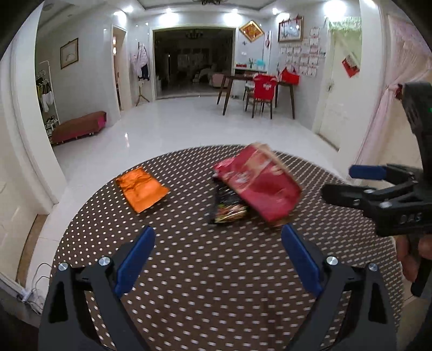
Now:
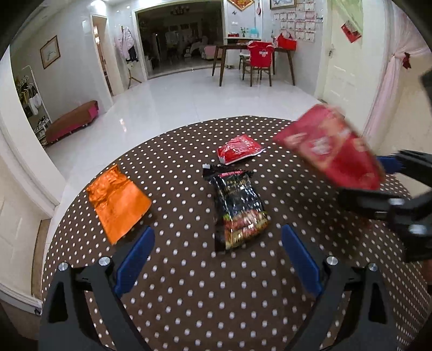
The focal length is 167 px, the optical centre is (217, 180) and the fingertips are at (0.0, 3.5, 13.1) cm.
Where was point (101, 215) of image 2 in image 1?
[129, 196]
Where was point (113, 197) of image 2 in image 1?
[139, 186]
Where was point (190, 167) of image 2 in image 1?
[191, 182]
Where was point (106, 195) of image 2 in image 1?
[134, 185]
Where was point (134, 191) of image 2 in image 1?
[156, 184]
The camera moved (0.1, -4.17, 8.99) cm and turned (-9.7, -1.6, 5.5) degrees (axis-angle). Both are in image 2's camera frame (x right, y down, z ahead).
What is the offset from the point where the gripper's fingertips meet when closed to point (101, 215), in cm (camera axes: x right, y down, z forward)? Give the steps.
Same point in image 1: (129, 196)
Lens distortion: too large to triangulate
Estimated depth ≈ 15.9 cm
Right of the camera ≈ -13.7 cm
Down from the camera ≈ 4.1 cm
Offset = (right, down, depth) − fingertips = (-13.7, 4.1, 15.9) − (0.0, 3.5, 13.1) = (-13.7, 0.6, 2.8) cm
Between the fingers? no
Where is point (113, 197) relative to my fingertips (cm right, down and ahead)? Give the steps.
Same point in image 1: (139, 186)
Lens distortion: too large to triangulate
Estimated depth ≈ 17.3 cm
Right of the camera ≈ -12.6 cm
Down from the camera ≈ 2.0 cm
Offset = (right, down, depth) − fingertips = (-12.6, 2.0, 17.3) − (0.0, 3.5, 13.1) = (-12.6, -1.5, 4.2) cm
Between the fingers? no
